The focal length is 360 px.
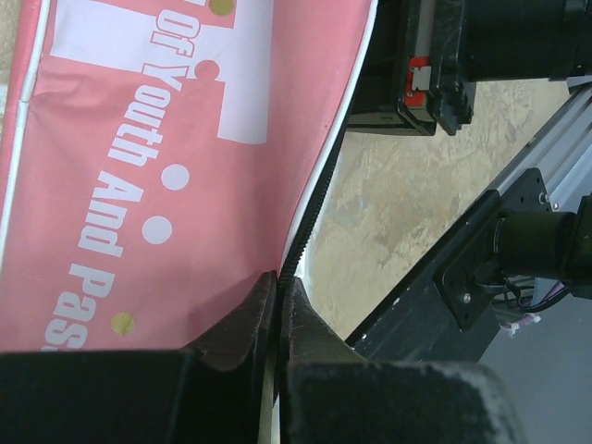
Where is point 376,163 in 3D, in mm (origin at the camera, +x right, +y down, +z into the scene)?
(59, -49, 288)

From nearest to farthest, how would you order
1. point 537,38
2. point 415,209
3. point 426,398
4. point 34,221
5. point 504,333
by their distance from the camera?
point 426,398 → point 537,38 → point 34,221 → point 415,209 → point 504,333

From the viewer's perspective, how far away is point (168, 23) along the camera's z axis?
17.4cm

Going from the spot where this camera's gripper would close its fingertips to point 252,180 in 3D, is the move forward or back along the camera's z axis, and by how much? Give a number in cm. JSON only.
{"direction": "forward", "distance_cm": 2.1}

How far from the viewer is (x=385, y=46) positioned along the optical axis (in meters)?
0.166

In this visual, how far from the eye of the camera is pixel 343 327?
276 millimetres

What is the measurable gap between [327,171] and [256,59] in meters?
0.080

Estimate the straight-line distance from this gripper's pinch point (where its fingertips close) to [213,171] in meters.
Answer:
0.066

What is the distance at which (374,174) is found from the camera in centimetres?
28.7

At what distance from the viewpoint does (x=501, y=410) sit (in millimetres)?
30

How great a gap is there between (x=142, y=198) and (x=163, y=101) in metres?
0.049

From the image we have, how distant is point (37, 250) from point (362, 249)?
0.207 metres

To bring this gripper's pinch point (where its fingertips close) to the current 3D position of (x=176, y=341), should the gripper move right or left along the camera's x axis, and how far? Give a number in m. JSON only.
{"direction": "left", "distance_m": 0.050}

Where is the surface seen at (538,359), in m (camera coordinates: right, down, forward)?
(0.279, 0.158, 0.420)

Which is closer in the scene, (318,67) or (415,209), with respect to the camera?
(318,67)

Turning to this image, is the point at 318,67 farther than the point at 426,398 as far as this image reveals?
Yes

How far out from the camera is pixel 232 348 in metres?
0.077

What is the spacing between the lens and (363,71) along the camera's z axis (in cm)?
17.2

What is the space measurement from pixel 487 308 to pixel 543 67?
0.895 ft

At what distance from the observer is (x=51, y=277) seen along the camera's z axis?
165mm

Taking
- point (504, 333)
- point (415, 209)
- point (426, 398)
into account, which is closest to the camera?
point (426, 398)

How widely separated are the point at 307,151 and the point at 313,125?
11 mm

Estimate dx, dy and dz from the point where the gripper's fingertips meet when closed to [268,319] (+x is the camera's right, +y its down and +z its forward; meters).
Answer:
(-0.001, 0.001, -0.051)

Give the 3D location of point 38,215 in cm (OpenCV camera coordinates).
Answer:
(-12.0, -0.5, 16.2)

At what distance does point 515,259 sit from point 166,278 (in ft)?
1.010

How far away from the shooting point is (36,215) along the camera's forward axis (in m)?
0.162
